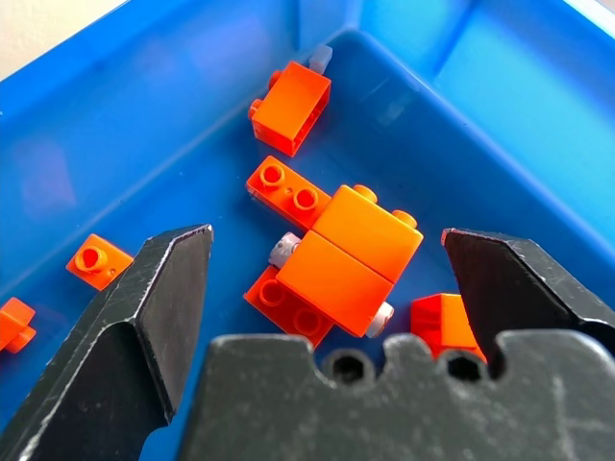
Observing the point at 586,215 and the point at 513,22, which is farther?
the point at 586,215

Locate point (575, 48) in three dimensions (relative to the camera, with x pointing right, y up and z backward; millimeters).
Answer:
(81, 54, -113)

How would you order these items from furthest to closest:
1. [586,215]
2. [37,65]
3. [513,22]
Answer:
[586,215] → [513,22] → [37,65]

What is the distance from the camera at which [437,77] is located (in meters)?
0.157

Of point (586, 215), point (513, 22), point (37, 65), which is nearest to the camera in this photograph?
point (37, 65)

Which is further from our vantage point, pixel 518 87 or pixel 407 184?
pixel 407 184

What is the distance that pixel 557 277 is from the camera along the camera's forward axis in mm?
68

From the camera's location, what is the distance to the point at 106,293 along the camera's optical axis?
65 mm

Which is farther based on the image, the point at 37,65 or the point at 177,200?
the point at 177,200

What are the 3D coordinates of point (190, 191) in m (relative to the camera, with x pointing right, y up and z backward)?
(-0.046, 0.015, -0.153)

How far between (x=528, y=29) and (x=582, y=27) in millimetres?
15

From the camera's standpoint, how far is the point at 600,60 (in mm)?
111

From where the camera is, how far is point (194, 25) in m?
0.114

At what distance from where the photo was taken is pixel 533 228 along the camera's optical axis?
0.153m

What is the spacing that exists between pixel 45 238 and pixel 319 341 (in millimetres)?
103

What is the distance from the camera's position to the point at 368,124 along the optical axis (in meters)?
0.166

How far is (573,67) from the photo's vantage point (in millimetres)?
117

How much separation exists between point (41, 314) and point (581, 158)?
0.667ft

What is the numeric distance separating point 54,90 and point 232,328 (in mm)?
94

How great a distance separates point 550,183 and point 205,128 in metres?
0.139

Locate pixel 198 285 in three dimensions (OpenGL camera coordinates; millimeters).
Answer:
(-25, -14, -91)

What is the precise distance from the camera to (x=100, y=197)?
14.0 centimetres
